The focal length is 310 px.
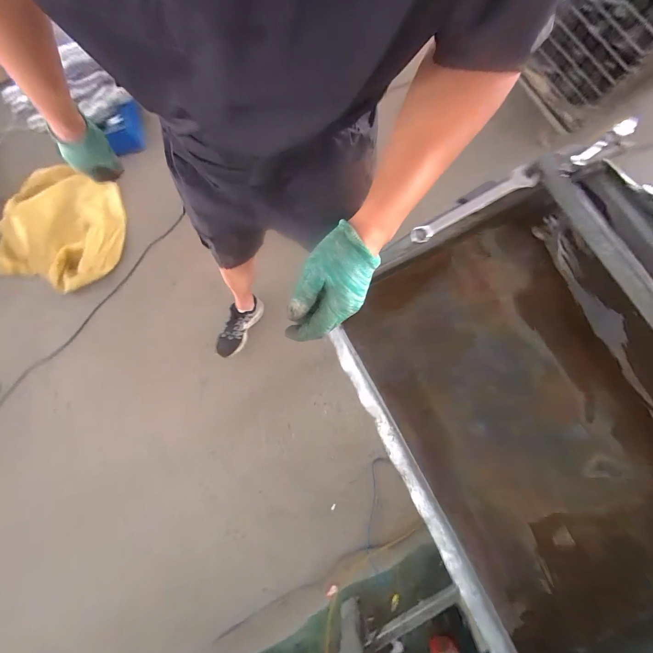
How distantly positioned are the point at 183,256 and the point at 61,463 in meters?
1.047

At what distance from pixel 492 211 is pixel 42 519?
199.2 centimetres

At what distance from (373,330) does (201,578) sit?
1.157 meters

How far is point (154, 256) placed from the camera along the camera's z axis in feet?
4.900

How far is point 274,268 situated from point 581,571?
4.127ft

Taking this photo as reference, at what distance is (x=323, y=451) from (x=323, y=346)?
0.430m

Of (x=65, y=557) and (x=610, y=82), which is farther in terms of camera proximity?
(x=65, y=557)

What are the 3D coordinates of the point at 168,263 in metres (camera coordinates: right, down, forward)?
(-0.756, -0.303, 1.493)

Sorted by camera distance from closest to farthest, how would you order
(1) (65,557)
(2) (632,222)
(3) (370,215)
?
(3) (370,215)
(2) (632,222)
(1) (65,557)

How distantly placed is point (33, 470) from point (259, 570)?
3.525ft

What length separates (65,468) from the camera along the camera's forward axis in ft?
4.404

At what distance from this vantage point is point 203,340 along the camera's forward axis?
59.22 inches

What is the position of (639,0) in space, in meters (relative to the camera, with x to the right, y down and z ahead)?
(0.938, -0.977, 0.933)

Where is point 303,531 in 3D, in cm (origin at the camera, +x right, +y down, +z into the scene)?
(-8.8, 79.6, 120.6)

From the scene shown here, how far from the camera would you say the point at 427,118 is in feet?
1.137

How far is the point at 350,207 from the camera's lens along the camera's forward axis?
495mm

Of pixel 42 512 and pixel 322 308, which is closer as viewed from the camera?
pixel 322 308

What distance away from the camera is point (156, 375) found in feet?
4.759

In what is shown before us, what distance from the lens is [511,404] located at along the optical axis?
58.2 centimetres

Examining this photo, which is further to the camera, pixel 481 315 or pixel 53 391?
pixel 53 391

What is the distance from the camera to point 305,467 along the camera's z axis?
3.986 feet

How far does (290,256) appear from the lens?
133.0cm

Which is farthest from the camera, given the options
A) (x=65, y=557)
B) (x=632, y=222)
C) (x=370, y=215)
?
(x=65, y=557)
